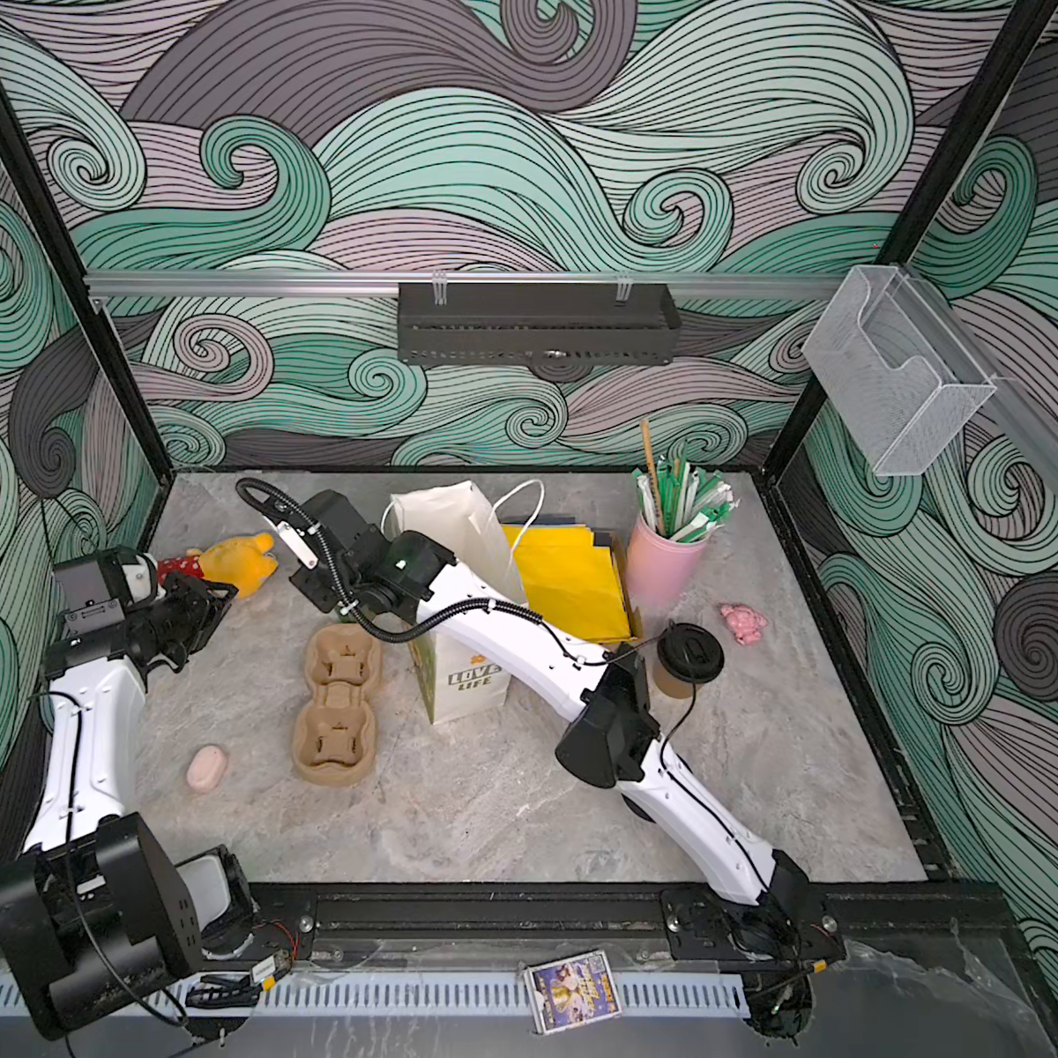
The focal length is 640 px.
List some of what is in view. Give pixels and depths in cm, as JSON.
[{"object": "small pink toy", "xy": [746, 624], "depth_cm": 97.4}, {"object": "pink straw holder cup", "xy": [661, 570], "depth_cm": 101.6}, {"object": "small picture card", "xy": [577, 989], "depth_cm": 69.3}, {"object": "wrapped straws bundle", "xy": [682, 502], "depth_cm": 96.3}]
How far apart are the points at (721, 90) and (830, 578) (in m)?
0.778
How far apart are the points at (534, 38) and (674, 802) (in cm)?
85.5
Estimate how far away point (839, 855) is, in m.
0.801
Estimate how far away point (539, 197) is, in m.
0.888
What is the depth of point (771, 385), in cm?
113.5
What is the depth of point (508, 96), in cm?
79.3
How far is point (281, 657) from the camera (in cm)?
98.0
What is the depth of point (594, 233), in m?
0.932
